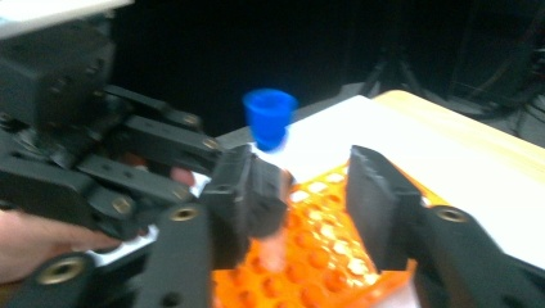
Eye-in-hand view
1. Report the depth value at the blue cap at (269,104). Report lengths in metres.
The depth is 0.097 metres.
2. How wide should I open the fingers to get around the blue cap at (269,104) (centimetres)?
I'd estimate 1.5 centimetres.
